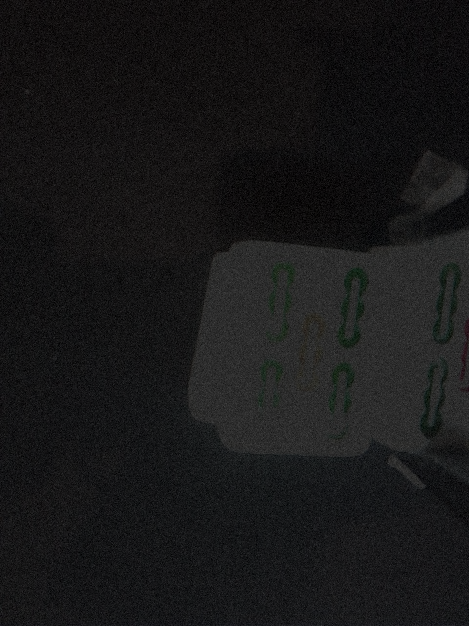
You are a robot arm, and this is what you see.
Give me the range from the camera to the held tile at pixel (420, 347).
~9.4 centimeters

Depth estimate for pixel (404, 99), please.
~13.2 centimeters

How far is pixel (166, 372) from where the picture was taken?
~13.1 centimeters

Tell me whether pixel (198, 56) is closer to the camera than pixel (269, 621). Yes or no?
yes

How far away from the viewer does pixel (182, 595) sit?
~14.1 centimeters

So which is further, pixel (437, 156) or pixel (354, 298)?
pixel (437, 156)

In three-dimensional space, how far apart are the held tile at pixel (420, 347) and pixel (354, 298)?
~1.8 centimeters

